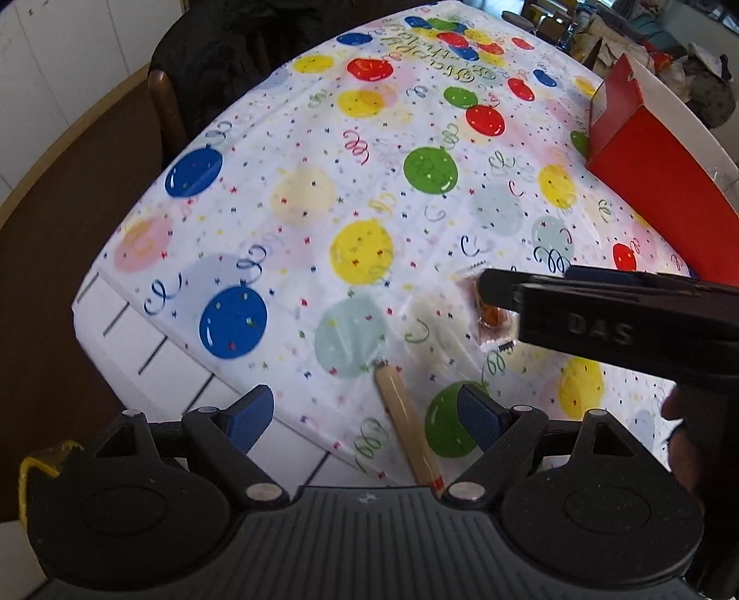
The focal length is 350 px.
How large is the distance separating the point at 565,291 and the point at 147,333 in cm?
21.3

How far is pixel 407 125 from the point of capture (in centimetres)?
26.3

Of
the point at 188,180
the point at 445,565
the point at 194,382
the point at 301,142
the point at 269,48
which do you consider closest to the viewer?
the point at 445,565

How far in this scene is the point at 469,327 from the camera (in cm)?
20.7

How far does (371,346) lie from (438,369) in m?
0.04

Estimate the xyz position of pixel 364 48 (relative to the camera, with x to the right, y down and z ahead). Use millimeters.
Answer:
(-2, -285, 302)

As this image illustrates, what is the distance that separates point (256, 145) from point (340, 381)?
0.18 meters

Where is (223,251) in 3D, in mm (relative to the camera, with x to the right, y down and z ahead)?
(-89, -35, 201)

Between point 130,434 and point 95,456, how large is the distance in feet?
0.05

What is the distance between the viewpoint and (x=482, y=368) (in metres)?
0.20

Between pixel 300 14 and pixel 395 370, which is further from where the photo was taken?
pixel 300 14

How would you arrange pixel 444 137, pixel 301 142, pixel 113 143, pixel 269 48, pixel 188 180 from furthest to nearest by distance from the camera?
1. pixel 113 143
2. pixel 269 48
3. pixel 444 137
4. pixel 301 142
5. pixel 188 180

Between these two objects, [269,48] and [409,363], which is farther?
[269,48]

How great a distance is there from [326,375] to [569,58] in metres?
0.66

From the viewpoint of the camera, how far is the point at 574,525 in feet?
0.14

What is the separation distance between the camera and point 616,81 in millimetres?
271

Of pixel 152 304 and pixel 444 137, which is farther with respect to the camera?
pixel 444 137

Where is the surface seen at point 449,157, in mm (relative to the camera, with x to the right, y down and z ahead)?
(67, -122, 256)

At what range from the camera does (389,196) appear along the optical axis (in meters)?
0.23

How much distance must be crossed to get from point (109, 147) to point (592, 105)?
1619mm

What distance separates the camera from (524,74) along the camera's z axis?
342 mm

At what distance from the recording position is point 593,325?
99 millimetres

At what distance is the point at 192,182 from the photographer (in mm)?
215
